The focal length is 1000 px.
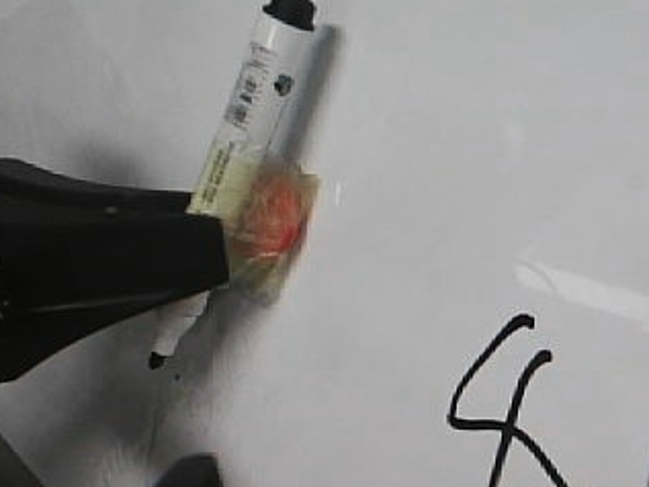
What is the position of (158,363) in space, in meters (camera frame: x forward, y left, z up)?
(0.379, 0.060, -0.044)

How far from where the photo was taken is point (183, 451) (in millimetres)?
378

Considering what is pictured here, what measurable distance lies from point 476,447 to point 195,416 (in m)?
0.15

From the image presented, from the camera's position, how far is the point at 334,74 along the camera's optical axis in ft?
1.04

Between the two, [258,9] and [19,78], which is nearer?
[258,9]

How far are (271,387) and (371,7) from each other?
0.13m

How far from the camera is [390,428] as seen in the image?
283mm

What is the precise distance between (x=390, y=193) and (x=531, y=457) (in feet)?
0.29

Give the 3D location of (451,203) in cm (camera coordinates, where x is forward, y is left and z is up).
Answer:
(26.8, -3.4, 1.1)

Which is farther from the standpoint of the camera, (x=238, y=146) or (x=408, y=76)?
(x=238, y=146)

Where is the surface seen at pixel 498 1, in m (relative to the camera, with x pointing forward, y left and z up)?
(0.259, -0.045, 0.063)

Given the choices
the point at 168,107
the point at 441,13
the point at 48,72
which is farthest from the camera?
the point at 48,72

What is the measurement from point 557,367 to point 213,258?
12.2cm

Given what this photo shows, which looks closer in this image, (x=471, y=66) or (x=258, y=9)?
(x=471, y=66)

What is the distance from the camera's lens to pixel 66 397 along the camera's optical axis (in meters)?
0.46

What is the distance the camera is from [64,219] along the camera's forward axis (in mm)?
299

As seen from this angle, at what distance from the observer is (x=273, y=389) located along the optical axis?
13.08 inches

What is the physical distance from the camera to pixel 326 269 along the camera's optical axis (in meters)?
0.31

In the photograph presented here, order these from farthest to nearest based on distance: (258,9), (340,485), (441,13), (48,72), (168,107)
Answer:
(48,72), (168,107), (258,9), (340,485), (441,13)

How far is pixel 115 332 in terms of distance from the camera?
0.43 m

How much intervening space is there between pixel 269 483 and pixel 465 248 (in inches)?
4.57

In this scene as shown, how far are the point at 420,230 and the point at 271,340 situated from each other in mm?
81

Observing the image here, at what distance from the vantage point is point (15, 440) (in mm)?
509
